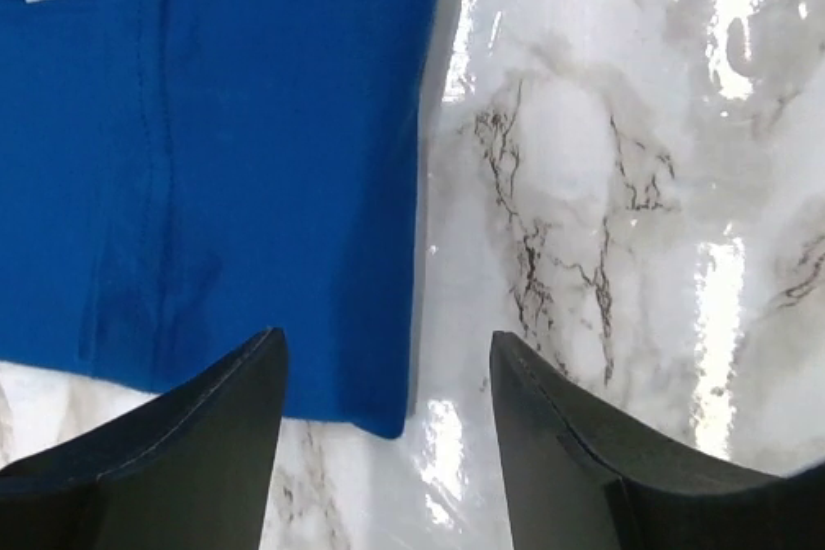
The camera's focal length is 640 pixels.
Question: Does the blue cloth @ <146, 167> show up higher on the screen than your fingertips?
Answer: yes

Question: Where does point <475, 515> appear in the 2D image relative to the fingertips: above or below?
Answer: below

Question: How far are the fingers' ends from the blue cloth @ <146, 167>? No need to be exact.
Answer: approximately 11 cm

